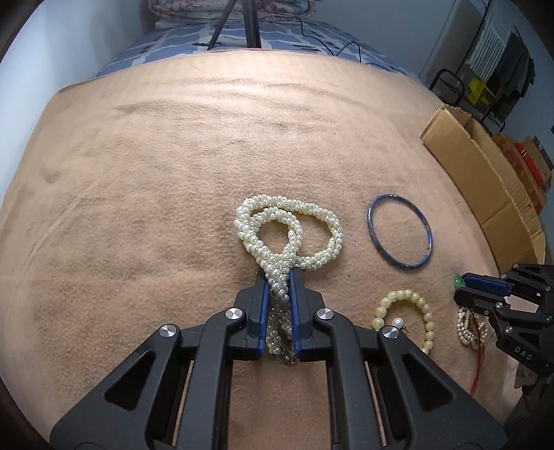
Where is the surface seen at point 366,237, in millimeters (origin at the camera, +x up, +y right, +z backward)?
(-14, 66, -149)

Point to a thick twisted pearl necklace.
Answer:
[294, 226]

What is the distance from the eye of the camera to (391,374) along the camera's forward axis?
0.154 ft

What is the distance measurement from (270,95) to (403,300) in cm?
25.2

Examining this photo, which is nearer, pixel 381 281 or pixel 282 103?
pixel 381 281

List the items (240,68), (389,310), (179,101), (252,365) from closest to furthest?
(252,365), (389,310), (179,101), (240,68)

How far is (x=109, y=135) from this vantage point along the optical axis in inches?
6.49

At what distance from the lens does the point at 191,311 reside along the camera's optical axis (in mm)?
108

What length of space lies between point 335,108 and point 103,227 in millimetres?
272

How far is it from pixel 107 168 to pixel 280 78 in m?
0.246

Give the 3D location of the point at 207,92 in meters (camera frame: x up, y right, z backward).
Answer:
(0.151, -0.084, -0.216)

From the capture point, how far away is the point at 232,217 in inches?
5.57

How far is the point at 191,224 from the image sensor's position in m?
0.134

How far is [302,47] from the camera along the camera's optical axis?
16.47 inches

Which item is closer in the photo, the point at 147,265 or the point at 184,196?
the point at 147,265

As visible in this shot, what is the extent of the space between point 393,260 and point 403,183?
0.297 ft

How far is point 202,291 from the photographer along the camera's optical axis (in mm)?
115

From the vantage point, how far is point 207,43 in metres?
0.365
